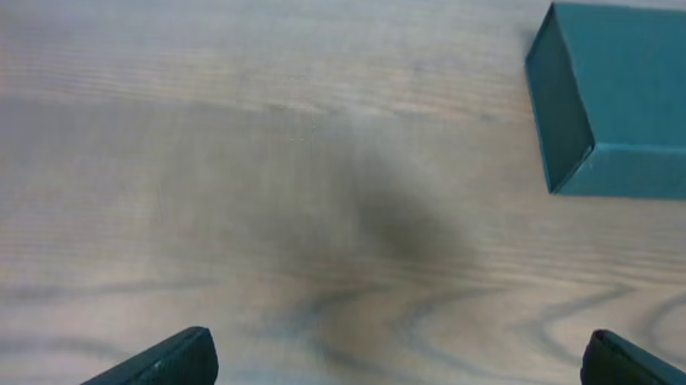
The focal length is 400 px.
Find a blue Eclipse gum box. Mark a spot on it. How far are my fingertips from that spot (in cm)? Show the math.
Where the fingertips would meet: pixel (392, 349), depth ≈ 9.5 cm
Blue Eclipse gum box: pixel (659, 95), depth ≈ 34.4 cm
Ahead = object depth - fingertip depth = 34.4 - 9.5 = 24.9 cm
Right of the fingertips ≈ 22.9 cm
Down from the fingertips ≈ -13.2 cm
Straight-line distance = √(ahead² + right² + down²) = √(24.9² + 22.9² + (-13.2)²) = 36.3 cm
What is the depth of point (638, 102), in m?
0.34
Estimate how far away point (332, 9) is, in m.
0.48
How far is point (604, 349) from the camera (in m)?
0.09
